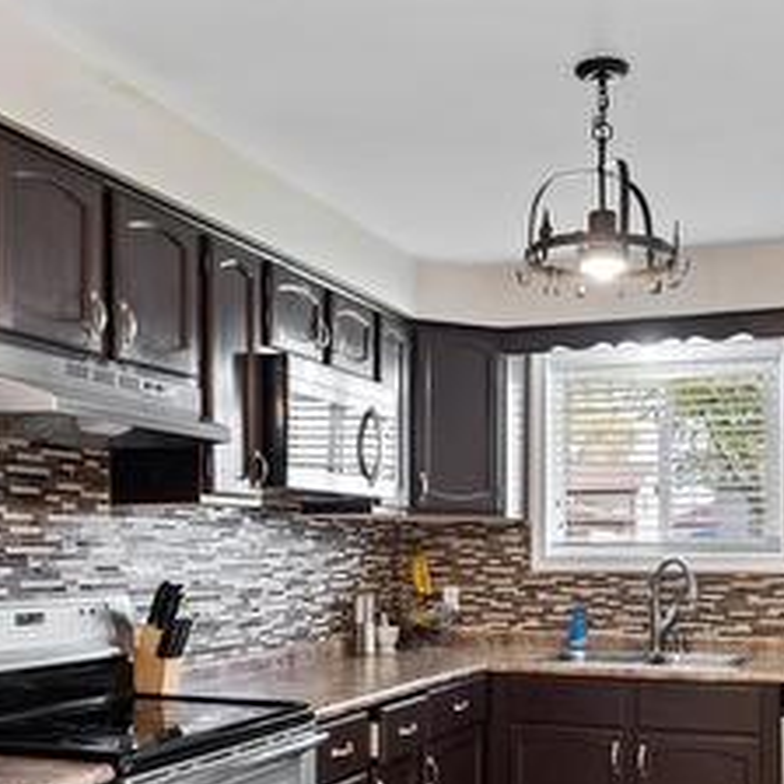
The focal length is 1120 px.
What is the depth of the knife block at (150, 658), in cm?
313.9
